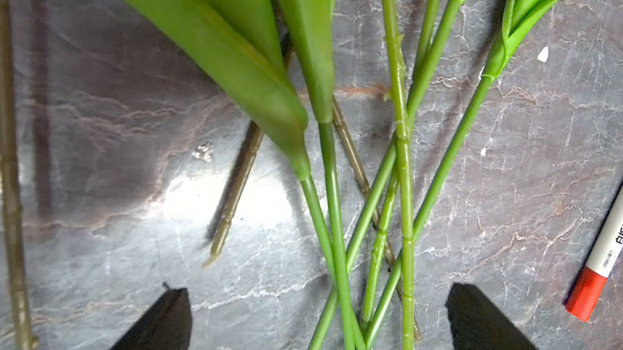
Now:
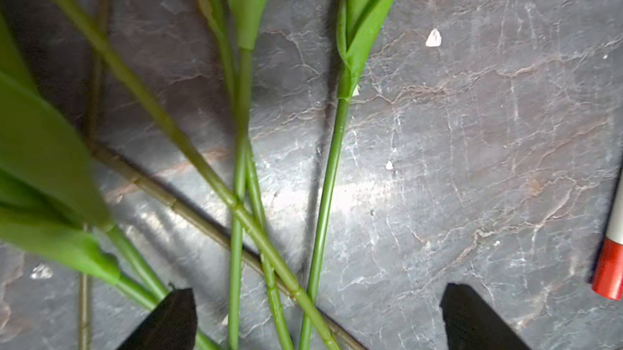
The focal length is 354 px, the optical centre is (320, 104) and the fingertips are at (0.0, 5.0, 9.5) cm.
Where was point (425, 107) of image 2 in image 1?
[520, 110]
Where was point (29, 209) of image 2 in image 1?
[280, 75]
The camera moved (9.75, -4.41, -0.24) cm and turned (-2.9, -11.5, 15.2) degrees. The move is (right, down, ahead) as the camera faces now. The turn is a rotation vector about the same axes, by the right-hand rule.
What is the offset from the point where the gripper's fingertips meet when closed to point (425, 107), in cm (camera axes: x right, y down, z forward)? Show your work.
Same point in image 1: (520, 110)
Lens distortion: small
Without the rotation = (520, 110) rotated by (2.9, 11.5, -15.2) degrees = (619, 20)
Parallax in x = 619 − 425 = 194 px
Pixels from centre = 619 − 320 = 299 px
Depth = (focal length × move right − pixels from centre × move ahead) ÷ parallax = (354 × 9.75 − 299 × (-0.24)) ÷ 194 = (3451.5 − (-71.76)) ÷ 194 = 3523.26 ÷ 194 = 18.2 cm
Right of the camera = (x − centre x) × depth ÷ focal length = (425 − 320) × 18.2 ÷ 354 = 5.4 cm
Down from the camera = (y − centre y) × depth ÷ focal length = (107 − 104) × 18.2 ÷ 354 = 0.2 cm
From the fingertips = (right, down, depth) − fingertips = (5.4, 0.2, 18.2) − (0.0, 5.0, 9.5) = (5.4, -4.8, 8.7) cm
Between the fingers? no
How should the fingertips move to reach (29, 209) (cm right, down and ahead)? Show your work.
Same point in image 1: (280, 75)
Lens distortion: small
Without the rotation = (280, 75) rotated by (2.9, 11.5, -15.2) degrees = (342, 59)
Parallax in x = 342 − 29 = 313 px
Pixels from centre = 342 − 320 = 22 px
Depth = (focal length × move right − pixels from centre × move ahead) ÷ parallax = (354 × 9.75 − 22 × (-0.24)) ÷ 313 = (3451.5 − (-5.28)) ÷ 313 = 3456.78 ÷ 313 = 11.0 cm
Right of the camera ≈ -9.1 cm
Down from the camera ≈ 3.1 cm
From the fingertips = (right, down, depth) − fingertips = (-9.1, 3.1, 11.0) − (0.0, 5.0, 9.5) = (-9.1, -1.9, 1.5) cm
Between the fingers? no
